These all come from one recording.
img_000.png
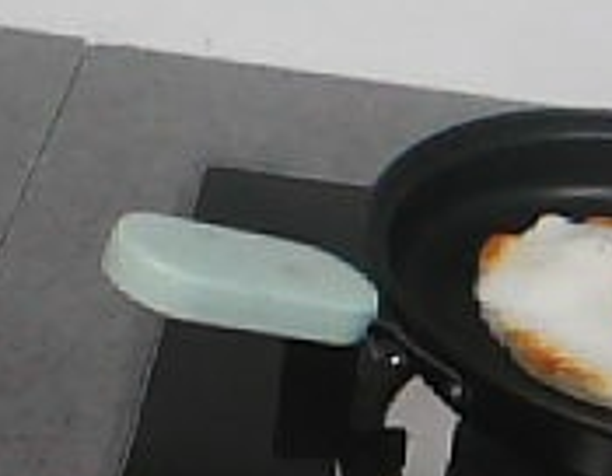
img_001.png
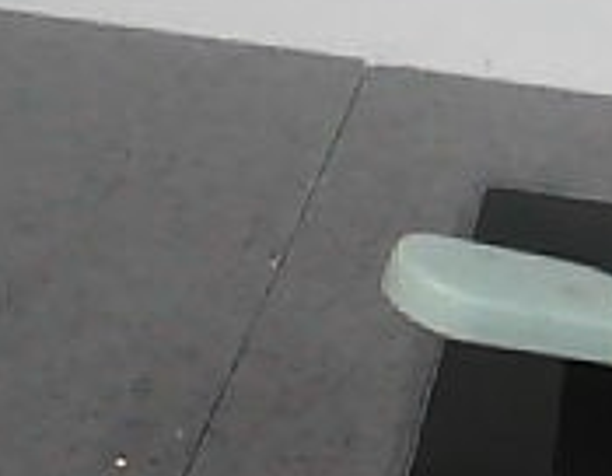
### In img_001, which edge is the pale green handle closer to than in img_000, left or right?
right

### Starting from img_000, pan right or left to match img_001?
left

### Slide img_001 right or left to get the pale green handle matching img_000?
left

